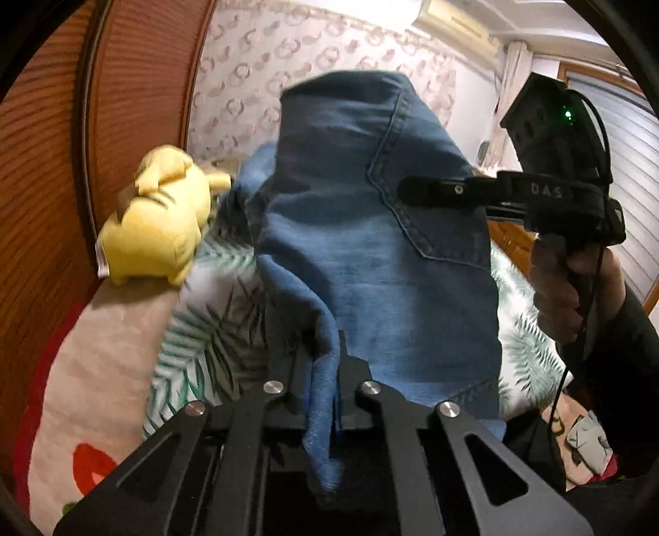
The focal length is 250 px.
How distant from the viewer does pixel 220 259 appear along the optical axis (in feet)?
0.839

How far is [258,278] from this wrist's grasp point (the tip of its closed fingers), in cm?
13.9

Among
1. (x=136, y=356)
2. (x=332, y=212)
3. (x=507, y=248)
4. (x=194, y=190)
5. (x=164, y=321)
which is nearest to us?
(x=332, y=212)

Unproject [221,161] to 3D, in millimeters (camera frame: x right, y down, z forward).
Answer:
(-536, -610, 1181)

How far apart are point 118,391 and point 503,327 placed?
0.617 m

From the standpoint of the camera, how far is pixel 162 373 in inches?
5.74

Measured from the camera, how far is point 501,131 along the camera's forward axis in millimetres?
1550

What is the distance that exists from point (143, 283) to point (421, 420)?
581mm

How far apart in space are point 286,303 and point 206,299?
0.421ft

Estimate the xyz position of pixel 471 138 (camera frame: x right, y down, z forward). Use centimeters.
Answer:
(145.5, -134.5, 189.2)

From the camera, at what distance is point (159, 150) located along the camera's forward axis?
478 mm

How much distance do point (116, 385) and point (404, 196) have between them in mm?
478

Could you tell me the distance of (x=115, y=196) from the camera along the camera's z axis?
532mm

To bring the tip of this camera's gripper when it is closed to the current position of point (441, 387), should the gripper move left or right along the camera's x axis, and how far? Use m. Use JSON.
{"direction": "right", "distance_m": 0.067}

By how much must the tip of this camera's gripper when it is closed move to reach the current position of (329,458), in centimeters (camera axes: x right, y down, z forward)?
(0.3, 2.5, -6.3)

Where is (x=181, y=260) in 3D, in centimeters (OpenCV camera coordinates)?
(-28.1, -3.2, 45.0)

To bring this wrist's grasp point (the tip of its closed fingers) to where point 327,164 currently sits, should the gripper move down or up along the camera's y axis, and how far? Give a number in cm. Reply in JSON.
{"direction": "up", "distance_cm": 10.5}

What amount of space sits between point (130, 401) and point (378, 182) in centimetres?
45.1

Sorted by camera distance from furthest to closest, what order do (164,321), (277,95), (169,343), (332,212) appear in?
(277,95), (164,321), (169,343), (332,212)

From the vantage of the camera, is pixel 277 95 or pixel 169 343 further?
pixel 277 95

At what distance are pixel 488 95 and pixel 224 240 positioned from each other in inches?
107.99

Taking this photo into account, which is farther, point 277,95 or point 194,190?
point 277,95

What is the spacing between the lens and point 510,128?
13.6 cm

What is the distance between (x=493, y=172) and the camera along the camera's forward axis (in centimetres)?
163.4

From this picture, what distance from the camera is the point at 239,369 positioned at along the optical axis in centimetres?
17.1

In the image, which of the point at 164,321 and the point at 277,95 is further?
the point at 277,95

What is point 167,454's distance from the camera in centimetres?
4.9
